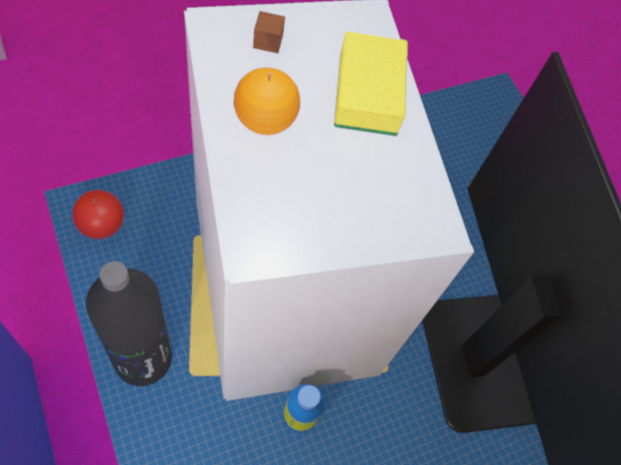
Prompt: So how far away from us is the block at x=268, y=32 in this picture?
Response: Around 716 millimetres

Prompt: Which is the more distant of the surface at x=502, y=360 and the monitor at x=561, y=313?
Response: The surface at x=502, y=360

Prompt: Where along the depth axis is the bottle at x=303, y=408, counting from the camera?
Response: Around 891 millimetres

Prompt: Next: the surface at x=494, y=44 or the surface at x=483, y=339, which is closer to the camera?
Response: The surface at x=483, y=339

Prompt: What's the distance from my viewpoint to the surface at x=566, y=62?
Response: Around 2483 millimetres

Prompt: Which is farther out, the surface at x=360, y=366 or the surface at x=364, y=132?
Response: The surface at x=360, y=366

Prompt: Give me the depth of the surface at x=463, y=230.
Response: Around 659 millimetres

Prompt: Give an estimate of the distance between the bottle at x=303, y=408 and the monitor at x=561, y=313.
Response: Around 362 millimetres

